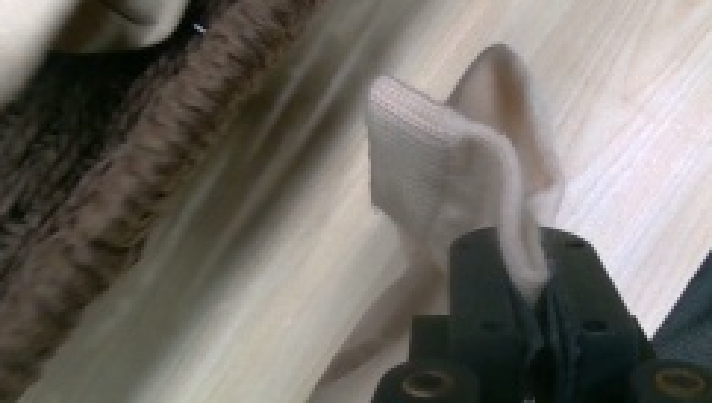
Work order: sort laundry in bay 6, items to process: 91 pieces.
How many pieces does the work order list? The work order lists 91 pieces.
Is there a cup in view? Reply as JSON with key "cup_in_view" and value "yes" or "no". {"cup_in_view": "no"}
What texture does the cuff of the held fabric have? Fine ribbed knit
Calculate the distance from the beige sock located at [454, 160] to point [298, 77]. About 10.6cm.
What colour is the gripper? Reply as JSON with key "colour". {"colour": "black"}
